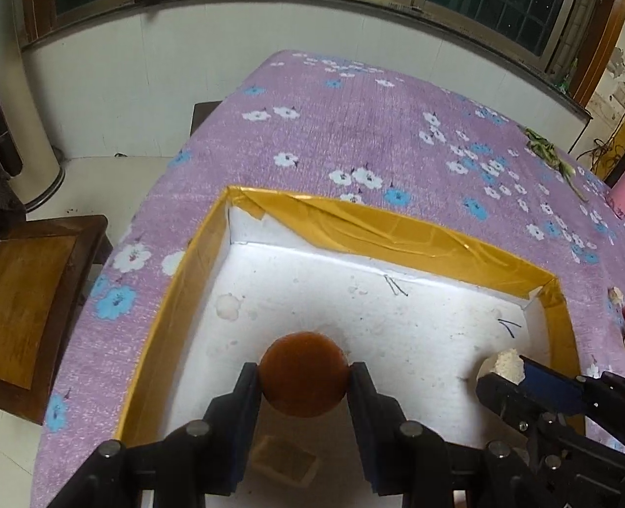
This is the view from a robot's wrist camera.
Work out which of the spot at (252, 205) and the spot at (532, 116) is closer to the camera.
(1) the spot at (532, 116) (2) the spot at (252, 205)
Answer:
(2)
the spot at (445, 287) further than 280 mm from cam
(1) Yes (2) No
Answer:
(2)
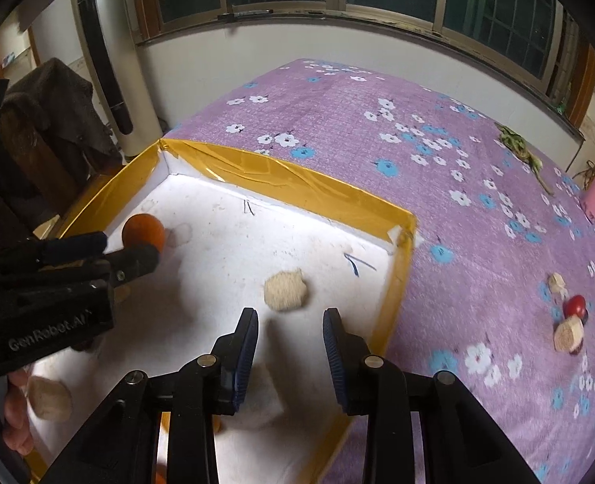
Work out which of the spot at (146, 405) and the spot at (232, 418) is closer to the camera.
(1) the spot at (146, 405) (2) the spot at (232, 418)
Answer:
(1)
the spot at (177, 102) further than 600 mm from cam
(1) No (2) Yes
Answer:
(2)
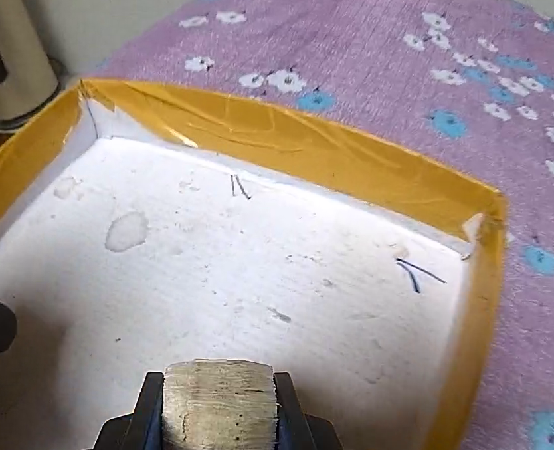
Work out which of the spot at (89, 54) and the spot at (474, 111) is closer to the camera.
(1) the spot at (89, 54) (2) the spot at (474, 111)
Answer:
(2)
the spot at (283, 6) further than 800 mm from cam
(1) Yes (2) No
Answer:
(2)
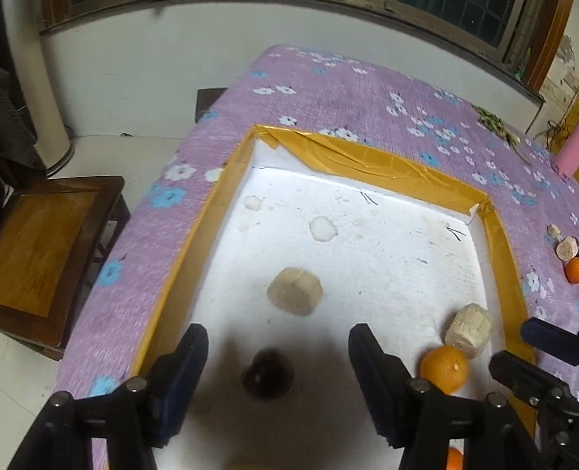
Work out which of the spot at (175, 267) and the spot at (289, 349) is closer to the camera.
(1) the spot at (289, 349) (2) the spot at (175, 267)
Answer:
(2)
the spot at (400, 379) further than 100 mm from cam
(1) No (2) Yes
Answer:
(1)
